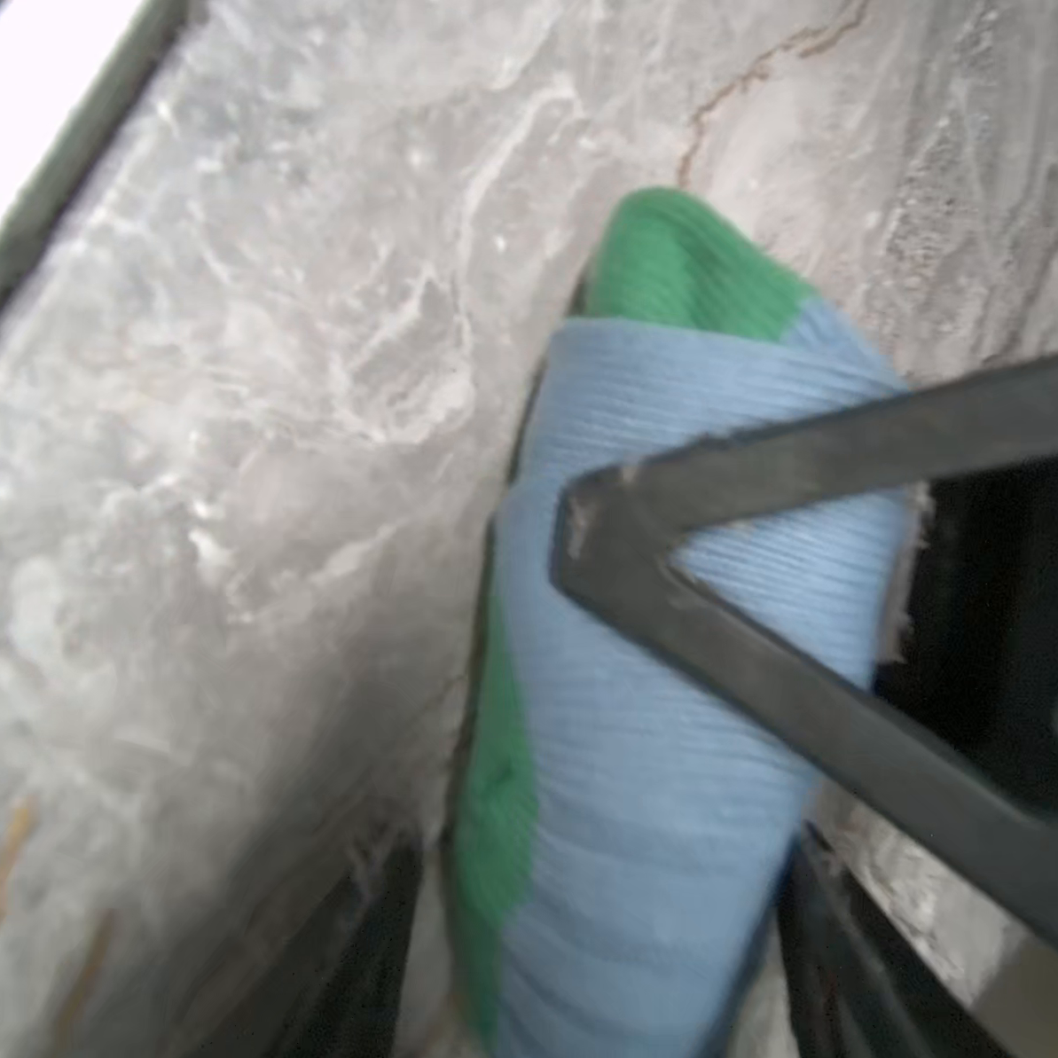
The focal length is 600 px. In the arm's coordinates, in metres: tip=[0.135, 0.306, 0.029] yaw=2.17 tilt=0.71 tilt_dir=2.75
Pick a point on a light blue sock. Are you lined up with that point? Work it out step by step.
Light blue sock: at (656, 809)
Where the gripper would land if lowered vertically: (587, 860)
Gap right in the image: about -0.001 m
Gap up in the image: about 0.016 m
Image right, in the arm's axes = (cos(yaw), sin(yaw)) = (cos(2.17), sin(2.17)) = (-0.564, 0.826)
Image up, in the arm's axes = (-sin(yaw), cos(yaw)) = (-0.826, -0.564)
Move = gap right * image right + gap up * image up = -0.001 * (-0.564, 0.826) + 0.016 * (-0.826, -0.564) = (-0.013, -0.010) m
Goal = tip + move = (0.135, 0.306) + (-0.013, -0.010) = (0.122, 0.296) m
Length of the move = sqrt((-0.013)^2 + (-0.010)^2) = 0.016 m
Lined up (within 0.02 m)? 0.016 < 0.02, so yes
